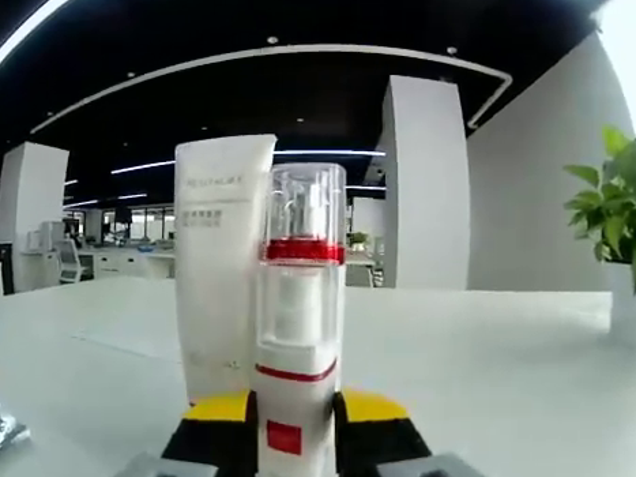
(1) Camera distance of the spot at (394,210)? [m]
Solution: 2.64 m, roughly.
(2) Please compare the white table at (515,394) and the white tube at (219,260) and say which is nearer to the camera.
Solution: the white tube
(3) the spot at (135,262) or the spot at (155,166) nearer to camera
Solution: Closer: the spot at (135,262)
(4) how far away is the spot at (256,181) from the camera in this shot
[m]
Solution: It's 0.14 m away.
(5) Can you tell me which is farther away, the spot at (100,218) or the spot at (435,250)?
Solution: Probably the spot at (100,218).
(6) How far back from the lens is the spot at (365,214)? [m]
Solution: Roughly 4.73 m from the viewpoint.
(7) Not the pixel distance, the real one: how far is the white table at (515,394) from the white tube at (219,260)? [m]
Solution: Around 0.28 m, point to point.
